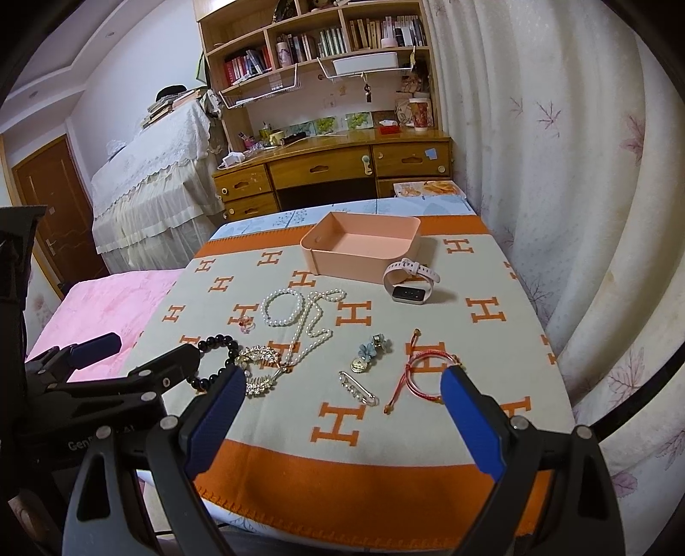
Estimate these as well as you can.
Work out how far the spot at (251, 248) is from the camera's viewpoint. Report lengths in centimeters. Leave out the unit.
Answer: 54
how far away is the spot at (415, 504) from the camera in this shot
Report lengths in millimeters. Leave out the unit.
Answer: 162
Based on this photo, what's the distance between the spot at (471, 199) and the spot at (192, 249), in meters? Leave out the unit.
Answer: 1.51
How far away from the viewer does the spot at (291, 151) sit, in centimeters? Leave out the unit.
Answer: 109
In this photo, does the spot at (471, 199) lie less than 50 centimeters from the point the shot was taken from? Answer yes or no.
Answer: no
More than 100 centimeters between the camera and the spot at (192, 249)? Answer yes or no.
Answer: yes
